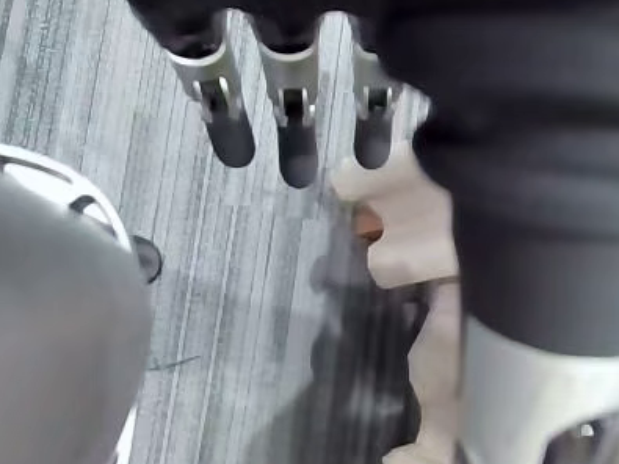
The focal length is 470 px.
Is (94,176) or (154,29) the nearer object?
(154,29)

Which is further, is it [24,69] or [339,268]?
[339,268]

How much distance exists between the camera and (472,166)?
0.198 feet

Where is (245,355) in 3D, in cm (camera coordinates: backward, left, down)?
(-61.7, 8.3, 16.0)

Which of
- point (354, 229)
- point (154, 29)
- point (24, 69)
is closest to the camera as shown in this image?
point (154, 29)

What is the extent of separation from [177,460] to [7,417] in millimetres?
514

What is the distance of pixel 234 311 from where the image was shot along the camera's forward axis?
0.615m

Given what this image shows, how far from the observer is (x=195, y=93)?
5.71 inches

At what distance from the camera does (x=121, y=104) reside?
57.0 cm

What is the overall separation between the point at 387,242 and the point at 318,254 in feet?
0.373

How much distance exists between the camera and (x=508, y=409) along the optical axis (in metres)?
0.080

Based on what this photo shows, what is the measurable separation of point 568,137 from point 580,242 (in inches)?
0.57

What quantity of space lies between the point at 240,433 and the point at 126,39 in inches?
19.72

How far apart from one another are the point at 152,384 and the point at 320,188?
0.332m

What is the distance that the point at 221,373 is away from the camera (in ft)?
1.986

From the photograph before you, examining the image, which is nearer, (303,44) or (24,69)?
(303,44)

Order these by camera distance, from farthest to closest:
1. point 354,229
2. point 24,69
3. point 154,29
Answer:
point 354,229
point 24,69
point 154,29

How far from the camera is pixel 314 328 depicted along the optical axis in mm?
653

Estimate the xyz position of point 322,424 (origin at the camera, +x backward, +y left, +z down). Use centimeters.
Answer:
(-64.6, -1.8, 26.5)

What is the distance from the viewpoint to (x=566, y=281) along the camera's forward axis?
63 mm

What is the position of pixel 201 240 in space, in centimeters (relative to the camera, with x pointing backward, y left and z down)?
(-60.3, 13.5, 1.1)

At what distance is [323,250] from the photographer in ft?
2.185
